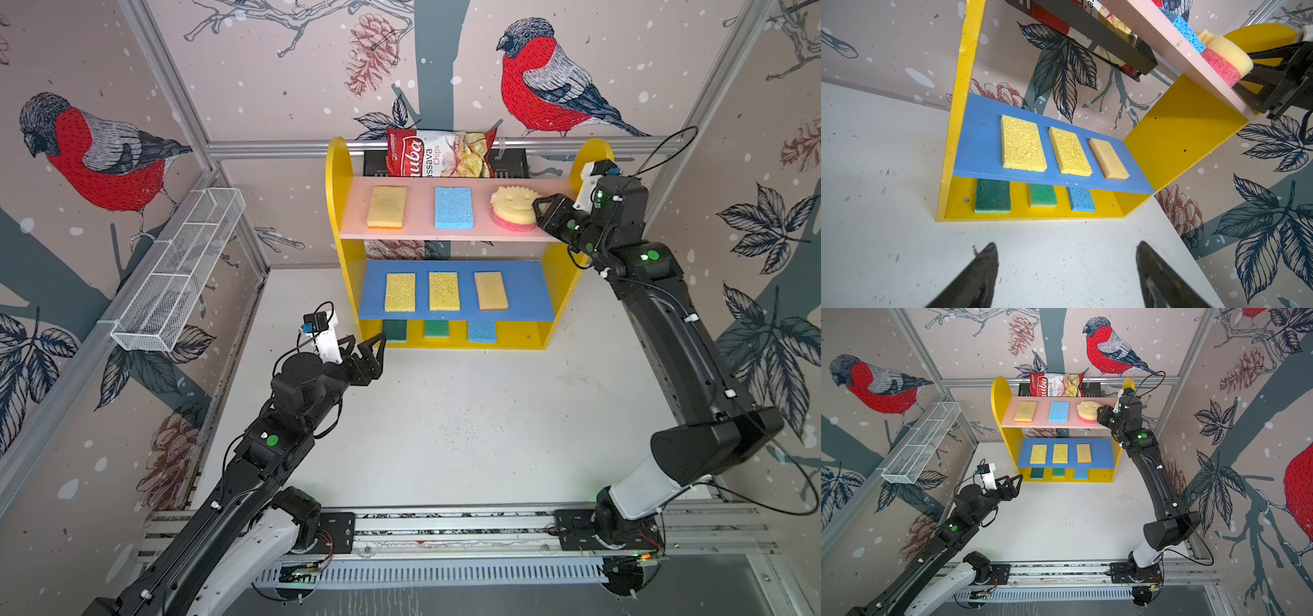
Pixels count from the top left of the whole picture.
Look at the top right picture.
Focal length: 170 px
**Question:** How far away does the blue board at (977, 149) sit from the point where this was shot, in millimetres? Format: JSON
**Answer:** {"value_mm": 284}

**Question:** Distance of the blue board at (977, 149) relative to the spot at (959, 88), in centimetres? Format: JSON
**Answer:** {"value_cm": 13.3}

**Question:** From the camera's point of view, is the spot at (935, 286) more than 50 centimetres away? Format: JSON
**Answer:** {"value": false}

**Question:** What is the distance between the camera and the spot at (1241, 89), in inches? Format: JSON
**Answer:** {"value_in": 12.1}

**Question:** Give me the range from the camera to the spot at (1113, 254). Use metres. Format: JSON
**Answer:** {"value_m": 0.460}

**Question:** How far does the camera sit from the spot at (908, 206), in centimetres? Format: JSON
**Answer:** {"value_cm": 30.9}

